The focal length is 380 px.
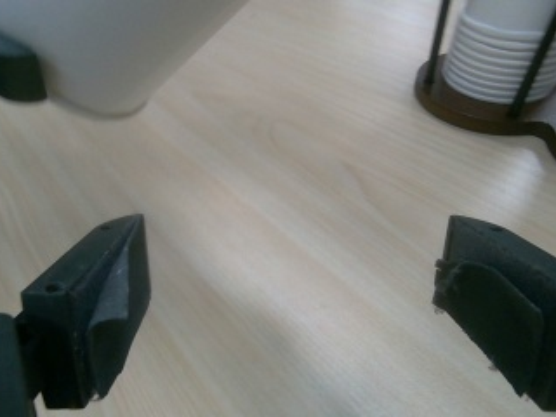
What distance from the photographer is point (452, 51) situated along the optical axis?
27.2 centimetres

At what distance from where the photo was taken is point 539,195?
0.730 feet

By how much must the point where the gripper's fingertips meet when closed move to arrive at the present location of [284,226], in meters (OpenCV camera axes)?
(0.000, 0.004, 0.102)

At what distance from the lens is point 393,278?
0.189 meters

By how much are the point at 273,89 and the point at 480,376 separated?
0.820 ft

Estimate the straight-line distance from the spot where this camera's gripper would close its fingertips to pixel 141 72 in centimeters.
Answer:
7.5

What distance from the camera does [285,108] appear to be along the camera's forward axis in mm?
298

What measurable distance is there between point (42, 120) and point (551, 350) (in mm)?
351

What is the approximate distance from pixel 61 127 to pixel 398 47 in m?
0.308

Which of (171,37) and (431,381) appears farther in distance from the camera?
(431,381)

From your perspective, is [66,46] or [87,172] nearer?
[66,46]

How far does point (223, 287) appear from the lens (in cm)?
18.8

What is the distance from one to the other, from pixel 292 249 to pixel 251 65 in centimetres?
21.7

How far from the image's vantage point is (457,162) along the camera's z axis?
246 millimetres

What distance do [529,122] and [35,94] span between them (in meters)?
0.279

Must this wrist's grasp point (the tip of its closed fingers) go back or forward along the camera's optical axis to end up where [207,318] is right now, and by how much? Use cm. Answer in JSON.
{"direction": "forward", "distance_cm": 6.4}

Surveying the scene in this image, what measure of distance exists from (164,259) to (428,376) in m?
0.137

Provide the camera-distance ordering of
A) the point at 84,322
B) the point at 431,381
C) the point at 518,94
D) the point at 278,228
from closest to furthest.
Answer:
1. the point at 84,322
2. the point at 431,381
3. the point at 278,228
4. the point at 518,94

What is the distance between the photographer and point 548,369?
6.5 cm

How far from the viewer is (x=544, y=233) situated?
204 millimetres

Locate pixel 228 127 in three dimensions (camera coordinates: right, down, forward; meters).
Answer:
(-0.038, -0.061, 0.284)

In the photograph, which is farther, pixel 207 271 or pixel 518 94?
pixel 518 94

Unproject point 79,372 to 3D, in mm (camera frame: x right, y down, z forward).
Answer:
(-30, 25, 56)

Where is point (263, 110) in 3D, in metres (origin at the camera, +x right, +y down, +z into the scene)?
(-0.012, -0.077, 0.298)

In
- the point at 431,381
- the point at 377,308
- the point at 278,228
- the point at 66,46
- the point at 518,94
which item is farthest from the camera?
the point at 518,94

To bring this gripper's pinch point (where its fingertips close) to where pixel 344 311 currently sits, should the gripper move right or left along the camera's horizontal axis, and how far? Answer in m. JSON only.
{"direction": "right", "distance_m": 0.028}

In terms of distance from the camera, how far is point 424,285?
0.609 ft
